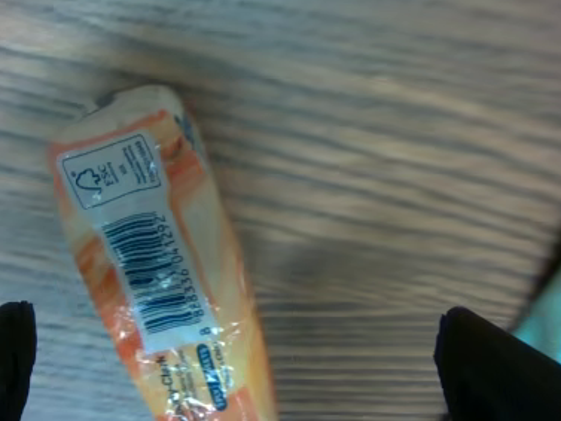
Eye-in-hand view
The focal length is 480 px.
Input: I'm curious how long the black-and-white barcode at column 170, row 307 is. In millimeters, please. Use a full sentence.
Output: The actual length of the black-and-white barcode at column 170, row 307 is close to 26 mm.
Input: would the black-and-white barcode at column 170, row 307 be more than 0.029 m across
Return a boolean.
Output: false
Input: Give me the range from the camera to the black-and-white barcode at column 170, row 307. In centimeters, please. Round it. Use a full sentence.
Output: The range from the camera to the black-and-white barcode at column 170, row 307 is 10 cm.
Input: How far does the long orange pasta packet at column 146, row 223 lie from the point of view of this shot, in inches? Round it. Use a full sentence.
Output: Seen from the camera, the long orange pasta packet at column 146, row 223 lies at a depth of 4 in.
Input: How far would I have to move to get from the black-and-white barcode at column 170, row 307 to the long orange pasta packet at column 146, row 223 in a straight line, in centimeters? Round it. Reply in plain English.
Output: Straight-line distance, the black-and-white barcode at column 170, row 307 to the long orange pasta packet at column 146, row 223: 2 cm.
